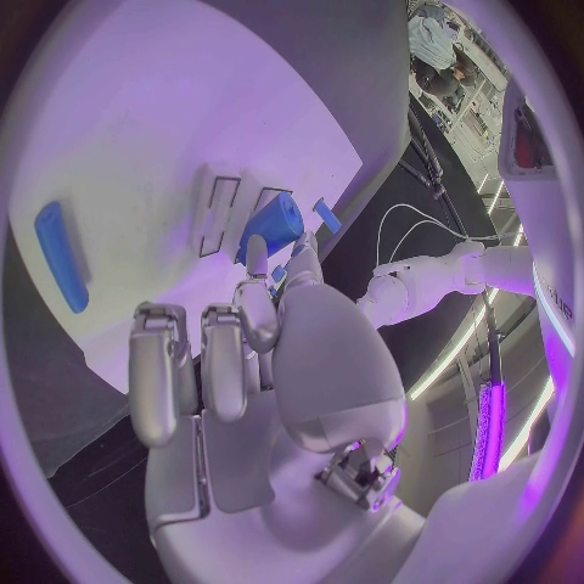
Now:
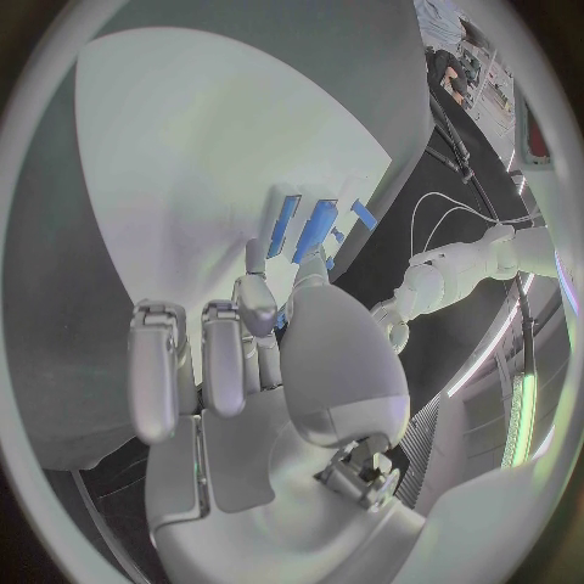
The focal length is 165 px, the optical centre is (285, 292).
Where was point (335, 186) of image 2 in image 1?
[290, 177]
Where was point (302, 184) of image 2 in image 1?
[245, 167]
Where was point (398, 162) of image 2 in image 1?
[369, 167]
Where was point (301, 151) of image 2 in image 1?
[243, 124]
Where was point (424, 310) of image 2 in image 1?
[386, 322]
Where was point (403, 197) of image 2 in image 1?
[372, 207]
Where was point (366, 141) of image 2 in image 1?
[333, 132]
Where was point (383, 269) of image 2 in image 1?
[349, 277]
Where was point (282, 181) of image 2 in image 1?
[218, 161]
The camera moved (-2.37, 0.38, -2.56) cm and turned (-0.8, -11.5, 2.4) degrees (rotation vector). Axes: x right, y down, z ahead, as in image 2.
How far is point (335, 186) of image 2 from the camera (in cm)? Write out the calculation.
In image 1: (290, 177)
Lens distortion: too large to triangulate
Depth ~ 16.5 cm
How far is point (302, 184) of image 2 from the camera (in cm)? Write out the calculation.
In image 1: (245, 167)
Lens distortion: too large to triangulate
Depth ~ 12.9 cm
